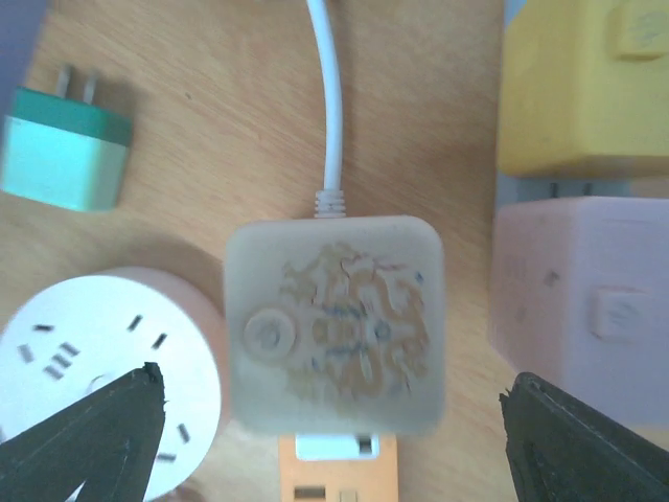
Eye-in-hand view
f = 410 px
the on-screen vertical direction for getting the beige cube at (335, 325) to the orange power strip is down
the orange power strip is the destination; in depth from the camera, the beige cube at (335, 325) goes farther
